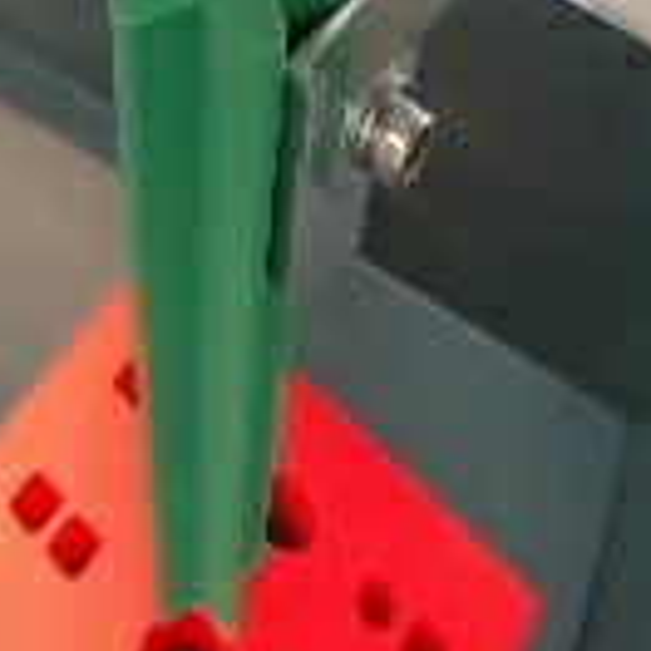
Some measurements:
> Which is further off, the surface at (91, 22) or the surface at (638, 609)? Answer in JSON.
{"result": "surface at (91, 22)"}
> Which is further off, the surface at (382, 239) or the surface at (81, 470)? Answer in JSON.
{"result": "surface at (382, 239)"}
> Which is further off, the surface at (337, 480) or the surface at (411, 219)? Answer in JSON.
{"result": "surface at (411, 219)"}
> Depth estimate for the surface at (32, 91), please. Give it in cm. Answer in JSON.
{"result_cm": 50.5}
> How far is the surface at (81, 470) located from the surface at (411, 219)? Give it in cm. Answer in JSON.
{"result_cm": 22.1}
> Between the surface at (382, 239) and the surface at (337, 480), what's the distance? Give it in cm. Answer in JSON.
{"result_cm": 14.6}
